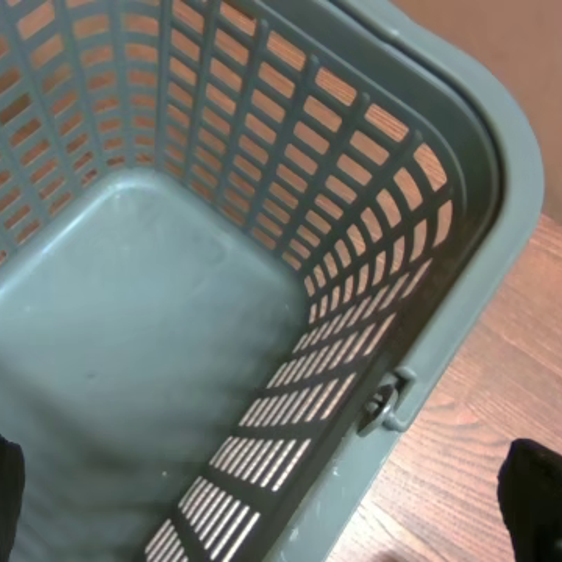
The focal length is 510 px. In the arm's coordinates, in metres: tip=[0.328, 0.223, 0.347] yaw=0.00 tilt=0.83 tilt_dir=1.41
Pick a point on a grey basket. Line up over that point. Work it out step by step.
Grey basket: pixel (489, 141)
Going straight down, the gripper lands at: (180, 471)
Gap right in the picture ≈ 0.120 m
Gap up in the picture ≈ 0.142 m
Picture right, in the arm's axes = (cos(yaw), sin(yaw)) = (cos(0.00), sin(0.00)) = (1.000, 0.000)
Picture up, in the arm's axes = (-sin(yaw), cos(yaw)) = (0.000, 1.000)
Move = gap right × picture right + gap up × picture up = 0.120 × (1.000, 0.000) + 0.142 × (0.000, 1.000) = (0.120, 0.142) m
Goal = tip + move = (0.328, 0.223) + (0.120, 0.142) = (0.448, 0.365) m
Distance to move = √(0.120² + 0.142²) = 0.186 m
Already lined up (within 0.02 m)? 0.186 ≥ 0.02, so no
